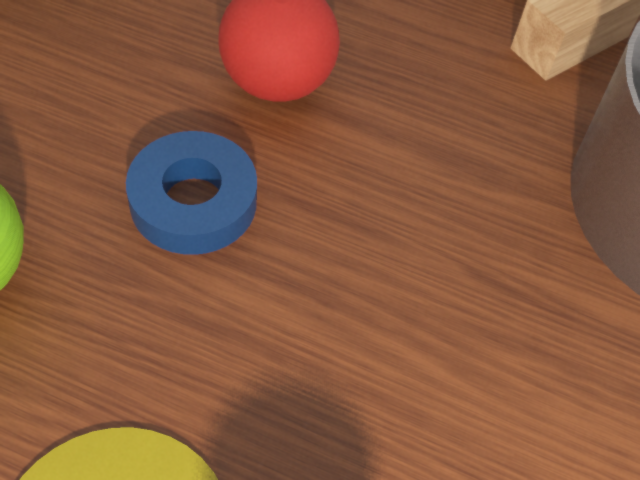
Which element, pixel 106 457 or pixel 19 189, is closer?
pixel 106 457

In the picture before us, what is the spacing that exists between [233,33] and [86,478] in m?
0.250

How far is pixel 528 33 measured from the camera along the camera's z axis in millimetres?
546

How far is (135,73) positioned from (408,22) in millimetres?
183

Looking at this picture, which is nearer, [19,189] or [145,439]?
[145,439]

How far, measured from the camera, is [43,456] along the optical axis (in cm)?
39.1

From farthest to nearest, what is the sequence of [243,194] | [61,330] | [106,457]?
[243,194] > [61,330] > [106,457]

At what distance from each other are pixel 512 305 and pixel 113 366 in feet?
0.687

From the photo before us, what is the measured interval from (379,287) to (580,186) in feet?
0.432

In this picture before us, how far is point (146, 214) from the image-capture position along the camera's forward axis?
1.477 ft

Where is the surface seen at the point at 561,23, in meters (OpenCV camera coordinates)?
(0.147, -0.132, 0.523)

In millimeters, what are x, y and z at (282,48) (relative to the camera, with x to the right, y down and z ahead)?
(-21, -106, 475)

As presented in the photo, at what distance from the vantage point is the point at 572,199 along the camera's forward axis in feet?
1.639

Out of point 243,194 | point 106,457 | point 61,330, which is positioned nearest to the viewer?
point 106,457

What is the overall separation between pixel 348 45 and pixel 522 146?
0.131 metres

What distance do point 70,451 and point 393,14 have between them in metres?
0.349

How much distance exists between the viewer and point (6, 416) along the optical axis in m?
0.404

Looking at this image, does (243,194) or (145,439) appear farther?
(243,194)

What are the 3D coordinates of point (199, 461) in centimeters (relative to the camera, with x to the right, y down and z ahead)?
(-5.6, 10.2, 39.5)

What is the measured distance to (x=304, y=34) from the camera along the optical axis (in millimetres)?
477

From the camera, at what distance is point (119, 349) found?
427mm

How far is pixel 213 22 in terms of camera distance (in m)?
0.559

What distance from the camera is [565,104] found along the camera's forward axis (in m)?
0.542
